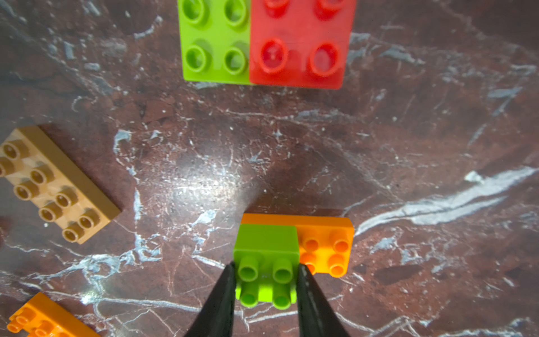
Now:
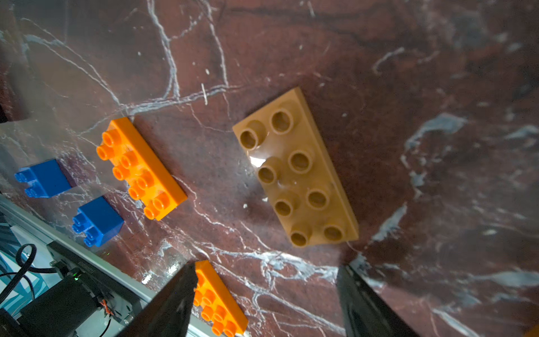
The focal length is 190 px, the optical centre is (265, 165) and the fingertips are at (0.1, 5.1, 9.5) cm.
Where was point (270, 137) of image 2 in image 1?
[14, 163]
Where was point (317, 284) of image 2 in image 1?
[127, 272]
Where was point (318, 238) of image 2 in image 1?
[87, 230]
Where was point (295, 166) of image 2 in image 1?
[37, 181]
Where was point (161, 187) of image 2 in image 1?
out of view
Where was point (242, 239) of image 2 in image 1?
[59, 256]
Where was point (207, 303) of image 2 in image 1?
[42, 335]
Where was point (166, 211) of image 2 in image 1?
out of view
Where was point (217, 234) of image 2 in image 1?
[37, 261]
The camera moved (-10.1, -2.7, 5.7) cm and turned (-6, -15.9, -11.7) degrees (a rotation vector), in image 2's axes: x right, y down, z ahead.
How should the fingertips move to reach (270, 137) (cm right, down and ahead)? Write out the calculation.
Match in image 1: (14, 163)
Lens distortion: small
Corrected for the turn = (14, 163) rotated by (6, 15.9, 11.7) degrees = (125, 111)
Disparity in x = 125 - 270 = -145 px
Pixels from centre = 125 - 265 = -140 px
Depth = (focal length × move right - pixels from centre × move ahead) / disparity = (190 × (-10.1) - (-140) × 5.7) / (-145) = (-1919 - (-798)) / (-145) = -1121 / (-145) = 7.7 cm
Right of the camera = (x - centre x) × depth / focal length = (270 - 265) × 7.7 / 190 = 0.2 cm
Down from the camera = (y - centre y) × depth / focal length = (137 - 165) × 7.7 / 190 = -1.1 cm
From the fingertips = (right, down, depth) - fingertips = (0.2, -1.1, 7.7) - (0.1, 5.1, 9.5) = (0.1, -6.2, -1.8) cm
Between the fingers? no
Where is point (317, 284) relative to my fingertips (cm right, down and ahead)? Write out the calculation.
Match in image 1: (127, 272)
Lens distortion: small
Corrected for the turn = (127, 272) rotated by (6, 15.9, 11.7) degrees = (186, 215)
Disparity in x = 186 - 317 = -131 px
Pixels from centre = 186 - 265 = -79 px
Depth = (focal length × move right - pixels from centre × move ahead) / disparity = (190 × (-10.1) - (-79) × 5.7) / (-131) = (-1919 - (-450.3)) / (-131) = -1468.7 / (-131) = 11.2 cm
Right of the camera ≈ 3.1 cm
Down from the camera ≈ 6.6 cm
From the fingertips = (right, down, depth) - fingertips = (3.1, 6.6, 11.2) - (0.1, 5.1, 9.5) = (3.0, 1.5, 1.7) cm
Between the fingers? no
